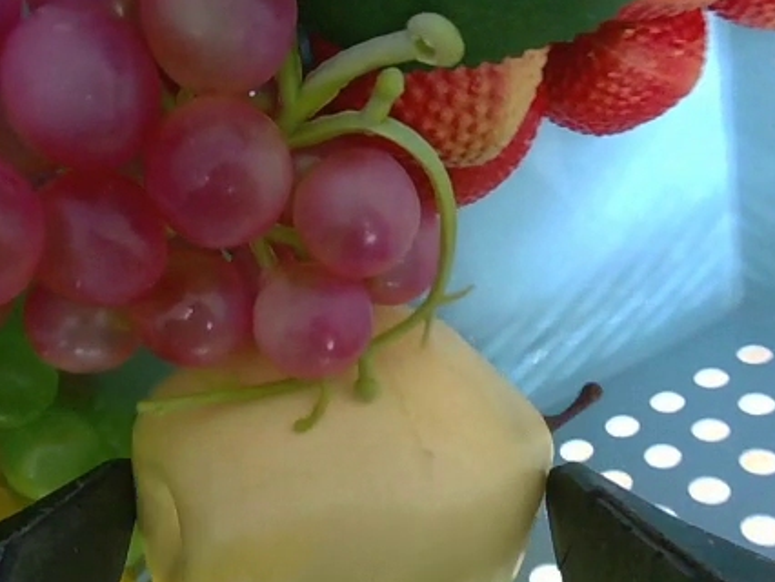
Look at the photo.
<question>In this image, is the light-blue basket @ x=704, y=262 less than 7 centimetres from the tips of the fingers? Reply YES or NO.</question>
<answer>NO</answer>
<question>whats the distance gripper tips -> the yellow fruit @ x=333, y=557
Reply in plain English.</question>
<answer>Straight-line range from the fingertips to the yellow fruit @ x=333, y=557: 3.6 centimetres.</answer>
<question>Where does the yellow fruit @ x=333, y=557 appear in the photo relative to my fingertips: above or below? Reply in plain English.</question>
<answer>The yellow fruit @ x=333, y=557 appears below the fingertips in the photo.</answer>
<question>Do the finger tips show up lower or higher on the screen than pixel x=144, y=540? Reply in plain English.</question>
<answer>The finger tips are higher in the picture.</answer>
